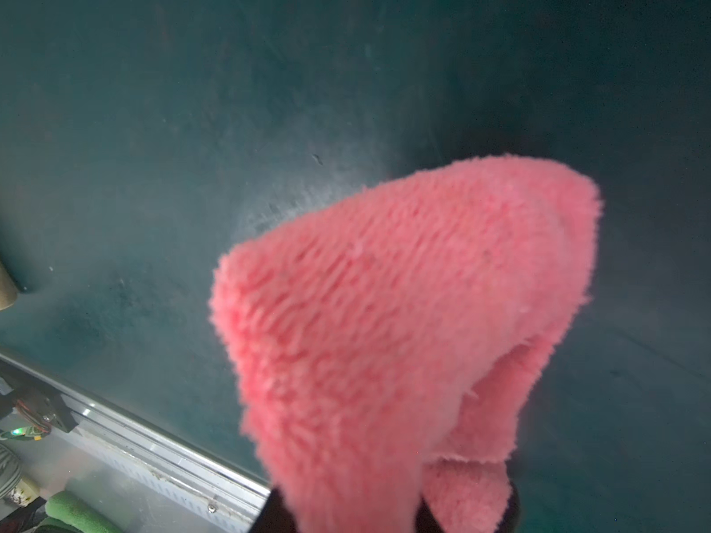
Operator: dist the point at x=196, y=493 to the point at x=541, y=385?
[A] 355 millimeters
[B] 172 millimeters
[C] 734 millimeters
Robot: A
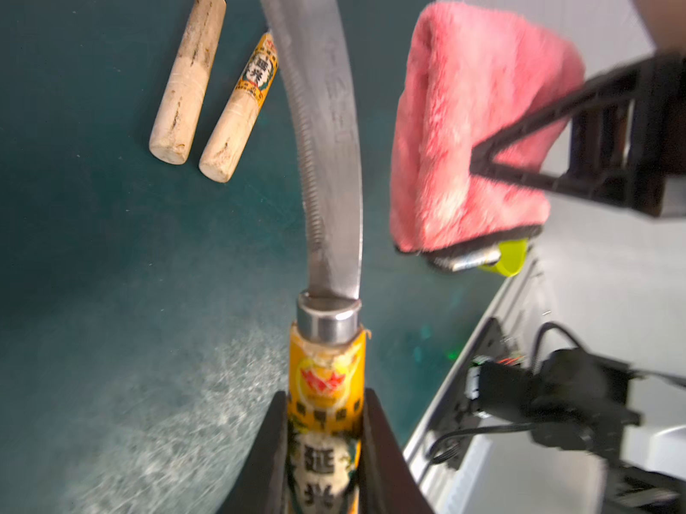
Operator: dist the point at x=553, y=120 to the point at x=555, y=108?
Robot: 5 millimeters.
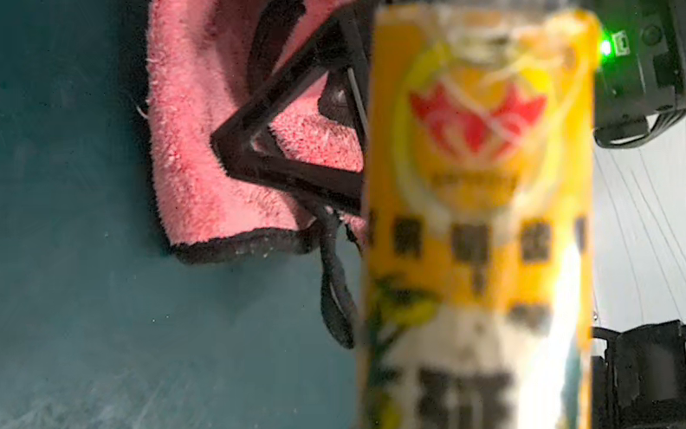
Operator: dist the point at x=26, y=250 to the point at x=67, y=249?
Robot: 11 millimeters.
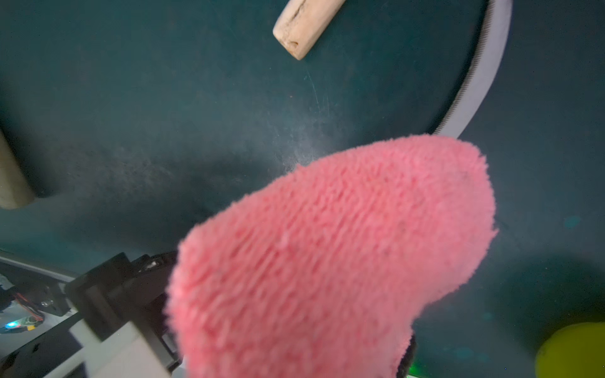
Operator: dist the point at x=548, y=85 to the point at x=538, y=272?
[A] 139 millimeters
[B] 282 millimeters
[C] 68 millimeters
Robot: A
